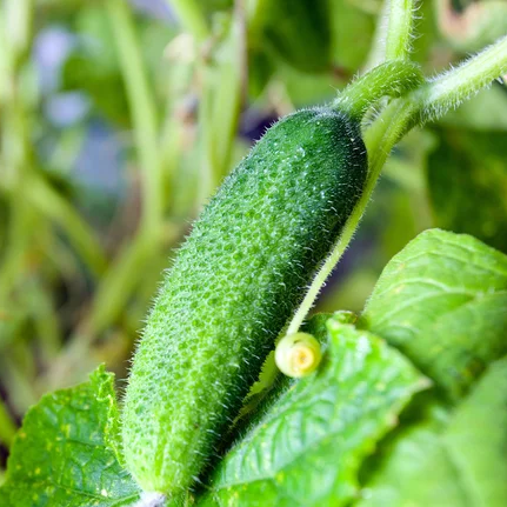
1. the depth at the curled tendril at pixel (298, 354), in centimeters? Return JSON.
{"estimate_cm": 23.2}
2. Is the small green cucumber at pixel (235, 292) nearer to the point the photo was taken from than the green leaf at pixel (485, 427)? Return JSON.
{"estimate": false}
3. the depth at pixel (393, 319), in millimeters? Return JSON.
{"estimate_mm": 226}
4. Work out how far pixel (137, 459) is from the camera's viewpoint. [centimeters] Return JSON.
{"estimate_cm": 23.6}
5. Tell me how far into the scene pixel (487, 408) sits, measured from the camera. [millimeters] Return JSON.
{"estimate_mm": 206}
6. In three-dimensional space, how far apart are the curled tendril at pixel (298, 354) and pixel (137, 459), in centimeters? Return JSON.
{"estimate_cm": 4.3}
